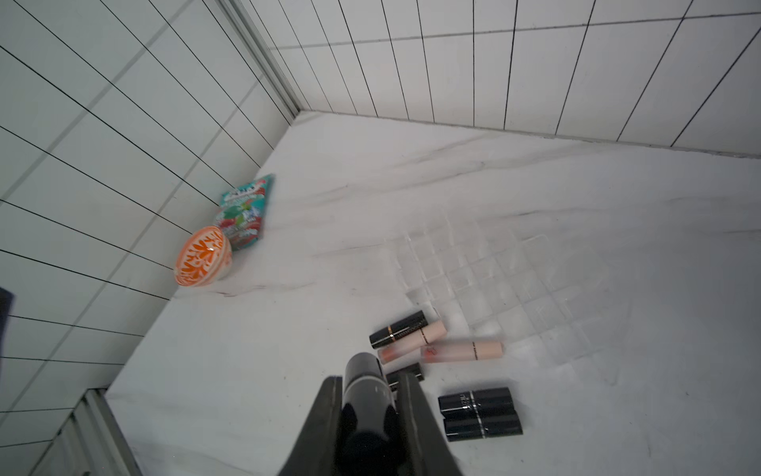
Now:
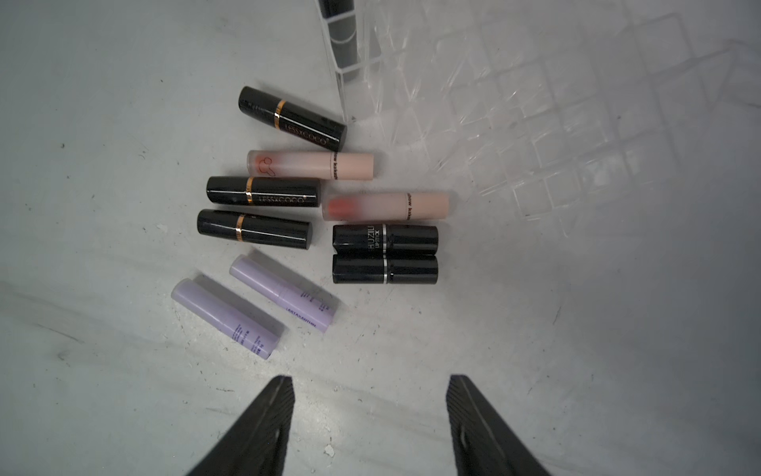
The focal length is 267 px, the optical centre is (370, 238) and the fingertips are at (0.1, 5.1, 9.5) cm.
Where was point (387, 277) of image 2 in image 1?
[484, 431]
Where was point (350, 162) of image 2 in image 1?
[431, 330]
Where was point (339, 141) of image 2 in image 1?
[423, 321]
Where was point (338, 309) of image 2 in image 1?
[459, 466]
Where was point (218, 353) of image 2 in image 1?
out of view
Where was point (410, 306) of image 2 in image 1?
[512, 456]
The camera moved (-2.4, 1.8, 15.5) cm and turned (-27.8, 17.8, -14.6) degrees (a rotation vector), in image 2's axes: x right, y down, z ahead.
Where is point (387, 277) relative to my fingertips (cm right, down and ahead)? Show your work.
In image 1: (484, 431)
Lens distortion: small, but non-square pixels can throw off triangulation
Depth ≈ 18.9 cm
Right of the camera ≈ 1.3 cm
Down from the camera ≈ 2.6 cm
From the fingertips = (right, down, depth) - fingertips = (1.3, 2.6, 18.9) - (0.1, 5.1, 9.5) = (1.2, -2.5, 9.4) cm
Would closing now pinch that exact spot? no
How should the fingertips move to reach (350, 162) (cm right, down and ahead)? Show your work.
In image 1: (431, 330)
Lens distortion: small, but non-square pixels can throw off triangulation
Depth ≈ 19.5 cm
Right of the camera ≈ -1.4 cm
Down from the camera ≈ -5.2 cm
From the fingertips = (right, down, depth) - fingertips = (-1.4, -5.2, 19.5) - (0.1, 5.1, 9.5) = (-1.5, -10.3, 10.0) cm
Would closing now pinch that exact spot? no
